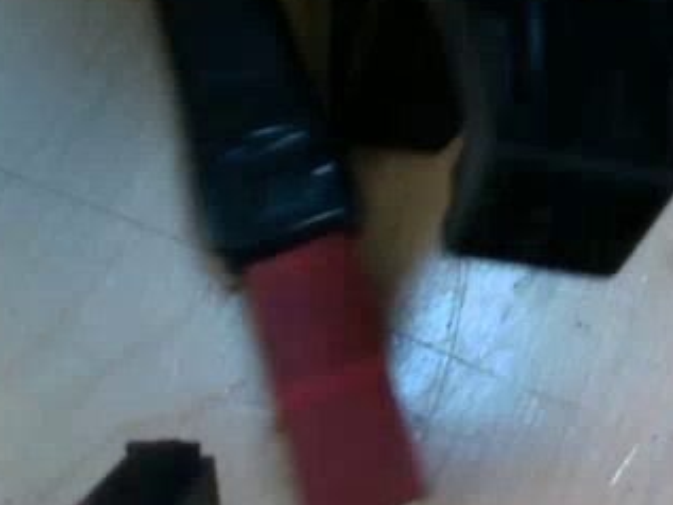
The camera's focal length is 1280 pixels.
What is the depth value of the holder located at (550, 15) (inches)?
5.9 inches

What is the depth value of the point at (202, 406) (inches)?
9.3 inches

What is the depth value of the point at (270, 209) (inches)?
8.8 inches

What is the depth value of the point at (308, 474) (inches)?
9.0 inches

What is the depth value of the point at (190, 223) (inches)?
9.4 inches

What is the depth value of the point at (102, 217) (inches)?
9.4 inches

